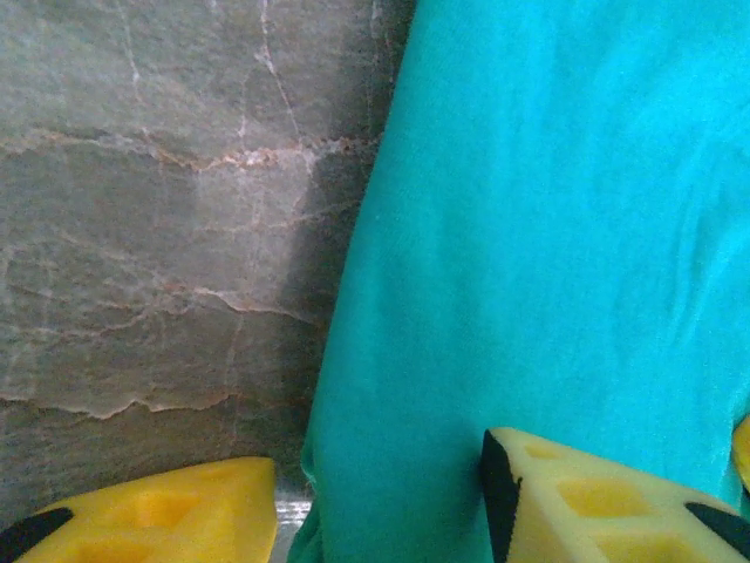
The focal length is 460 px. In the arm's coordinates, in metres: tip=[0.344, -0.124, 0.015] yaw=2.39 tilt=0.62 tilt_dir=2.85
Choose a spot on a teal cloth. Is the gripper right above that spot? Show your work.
Teal cloth: at (545, 282)
Going straight down, the gripper lands at: (367, 447)
Error right in the picture: about 0.053 m
Error up in the picture: about 0.029 m
Picture right, in the arm's axes = (cos(yaw), sin(yaw)) = (cos(2.39), sin(2.39)) = (-0.731, 0.683)
Picture up, in the arm's axes = (-sin(yaw), cos(yaw)) = (-0.683, -0.731)
Move = error right * picture right + error up * picture up = 0.053 * (-0.731, 0.683) + 0.029 * (-0.683, -0.731) = (-0.059, 0.015) m
New position = tip + move = (0.344, -0.124) + (-0.059, 0.015) = (0.285, -0.109) m
Length of the move = sqrt((-0.059)^2 + 0.015^2) = 0.061 m
Lined up (within 0.02 m)? 0.061 >= 0.02, so no
